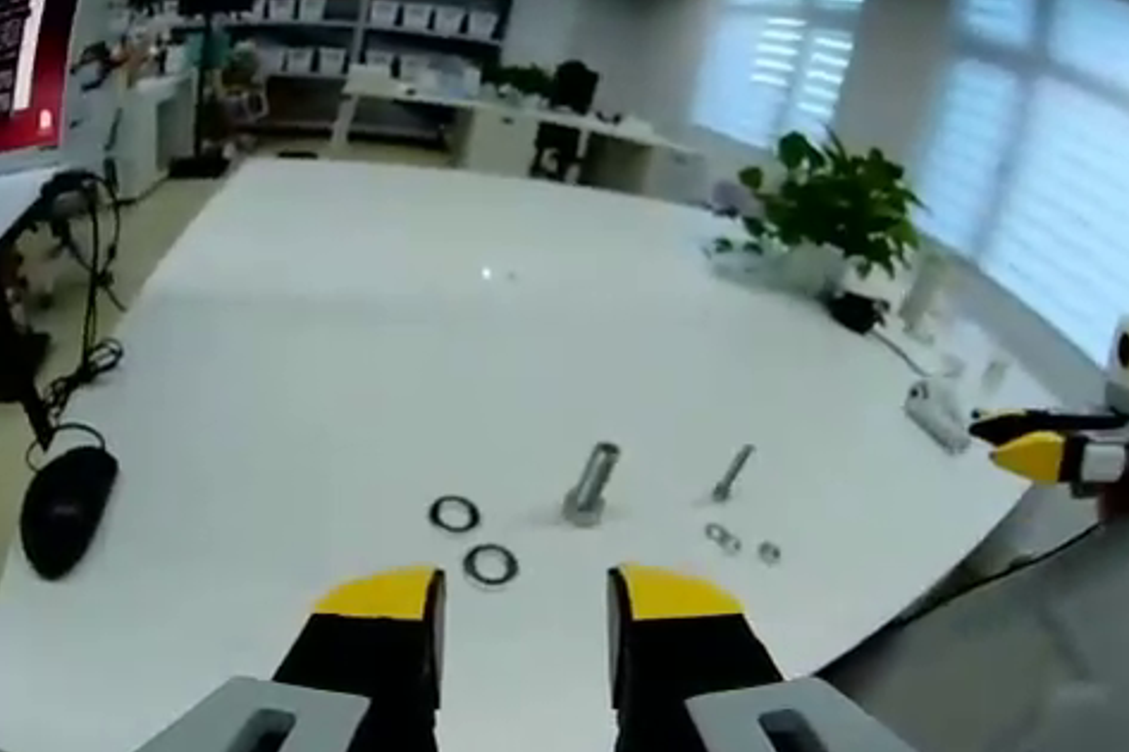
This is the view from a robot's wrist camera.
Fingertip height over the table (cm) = 17.9
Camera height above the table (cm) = 28.6
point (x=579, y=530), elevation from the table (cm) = 0.0
